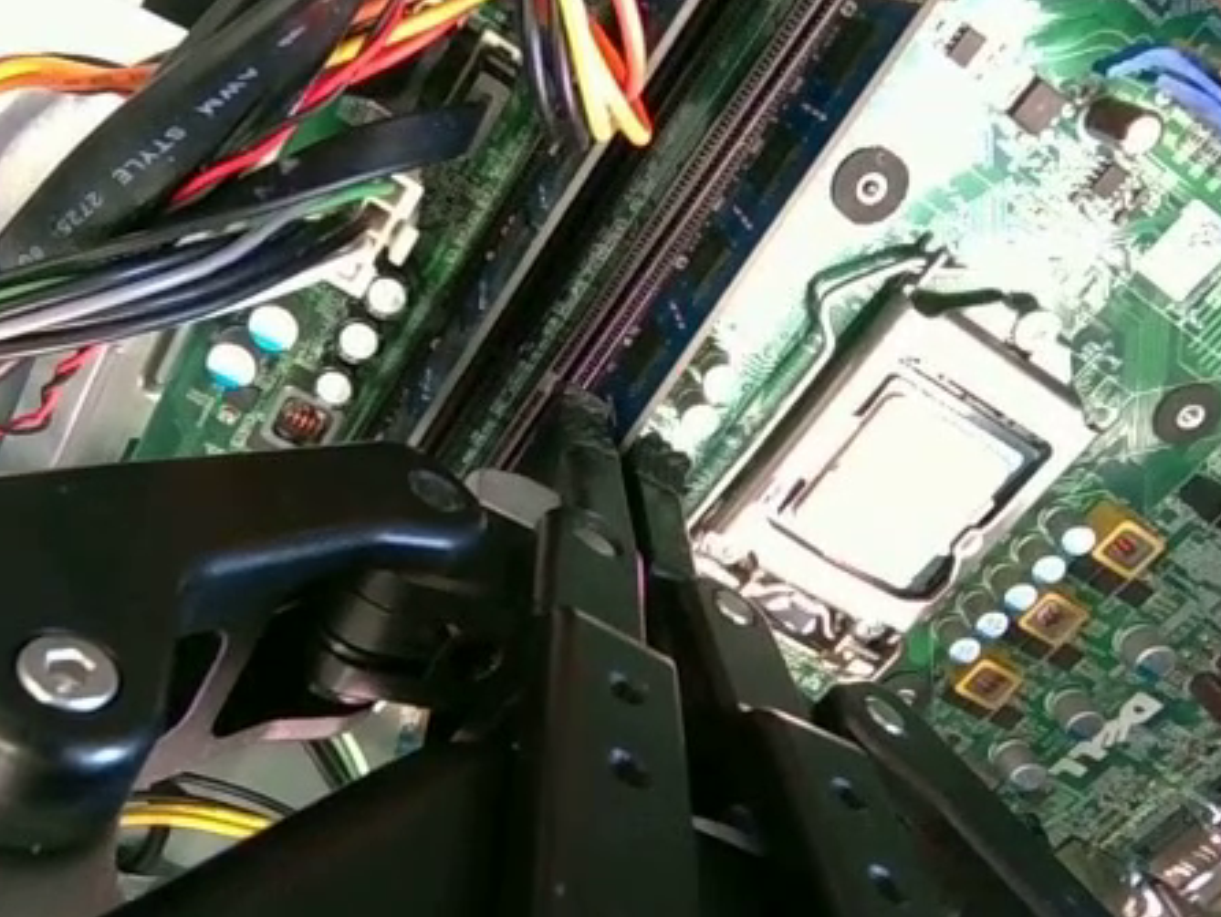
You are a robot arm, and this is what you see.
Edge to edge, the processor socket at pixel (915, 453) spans 2.2 inches.
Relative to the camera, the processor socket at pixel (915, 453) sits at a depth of 7.3 inches.
